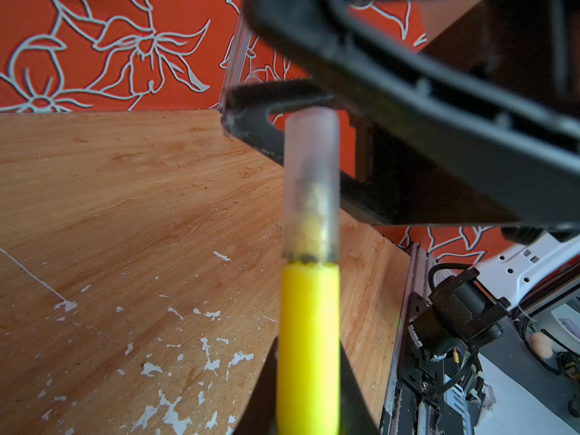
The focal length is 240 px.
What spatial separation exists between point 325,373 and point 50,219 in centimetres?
40.8

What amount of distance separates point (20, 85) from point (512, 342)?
1.072 m

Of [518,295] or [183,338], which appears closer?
[183,338]

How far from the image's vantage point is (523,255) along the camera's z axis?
12.37 inches

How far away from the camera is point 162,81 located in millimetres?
626

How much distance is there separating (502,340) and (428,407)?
32.1 cm

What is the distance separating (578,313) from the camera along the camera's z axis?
0.616 m

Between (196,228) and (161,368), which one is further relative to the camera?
(196,228)

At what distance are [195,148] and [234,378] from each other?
0.463 metres

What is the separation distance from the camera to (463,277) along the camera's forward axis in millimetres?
342

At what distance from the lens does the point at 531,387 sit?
44.7cm

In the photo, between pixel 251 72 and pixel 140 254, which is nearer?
pixel 140 254

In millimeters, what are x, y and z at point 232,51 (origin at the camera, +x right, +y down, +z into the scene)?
(-175, -476, 741)

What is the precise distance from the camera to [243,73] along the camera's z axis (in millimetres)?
777

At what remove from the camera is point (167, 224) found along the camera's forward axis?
38.7 cm

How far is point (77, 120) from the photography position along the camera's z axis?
47.4cm

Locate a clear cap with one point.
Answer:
(311, 169)

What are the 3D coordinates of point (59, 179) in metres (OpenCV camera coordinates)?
(-0.333, -0.052, 0.369)
